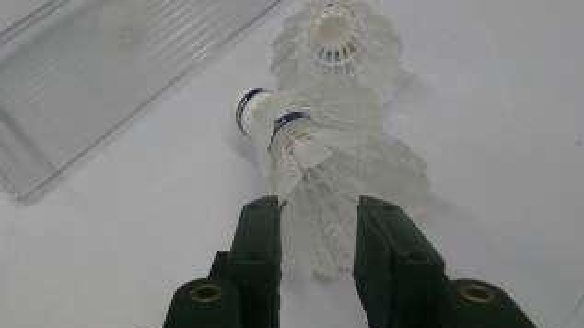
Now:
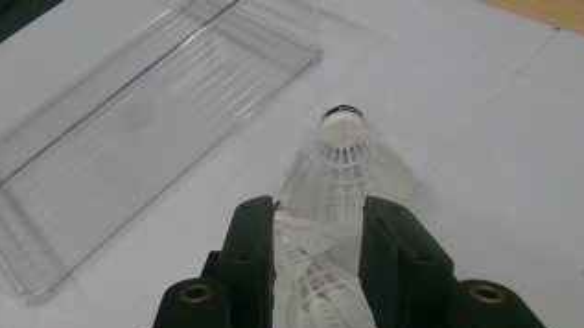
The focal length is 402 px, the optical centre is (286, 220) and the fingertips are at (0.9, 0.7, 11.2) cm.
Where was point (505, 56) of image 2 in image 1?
out of view
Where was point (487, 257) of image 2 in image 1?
[479, 136]
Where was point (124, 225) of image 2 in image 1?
[114, 129]
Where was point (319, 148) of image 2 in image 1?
[309, 44]
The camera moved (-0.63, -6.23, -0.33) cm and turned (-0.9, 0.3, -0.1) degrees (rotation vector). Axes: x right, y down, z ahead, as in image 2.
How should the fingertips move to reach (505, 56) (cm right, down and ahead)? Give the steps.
In image 1: out of view, so can't triangulate
Estimated depth ≈ 25.8 cm
Right of the camera ≈ 14.2 cm
Down from the camera ≈ -10.7 cm
From the fingertips = (right, down, depth) − fingertips = (14.2, -10.7, 25.8) − (0.9, 0.7, 11.2) = (13.3, -11.4, 14.6) cm
Between the fingers? no
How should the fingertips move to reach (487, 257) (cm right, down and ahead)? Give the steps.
In image 1: (479, 136)
Lens distortion: small
Without the rotation = (479, 136) rotated by (0.9, -0.3, 0.1) degrees = (477, 130)
Shift in y = 130 − 257 = -127 px
Pixels from centre = 130 − 220 = -90 px
Depth = (focal length × move down − pixels from centre × move ahead) ÷ shift = (402 × (-6.23) − (-90) × (-0.33)) ÷ (-127) = (-2504.46 − 29.7) ÷ (-127) = -2534.16 ÷ (-127) = 20.0 cm
Right of the camera = (x − centre x) × depth ÷ focal length = (487 − 286) × 20.0 ÷ 402 = 10.0 cm
Down from the camera = (y − centre y) × depth ÷ focal length = (257 − 220) × 20.0 ÷ 402 = 1.8 cm
From the fingertips = (right, down, depth) − fingertips = (10.0, 1.8, 20.0) − (0.9, 0.7, 11.2) = (9.1, 1.1, 8.8) cm
Between the fingers? no
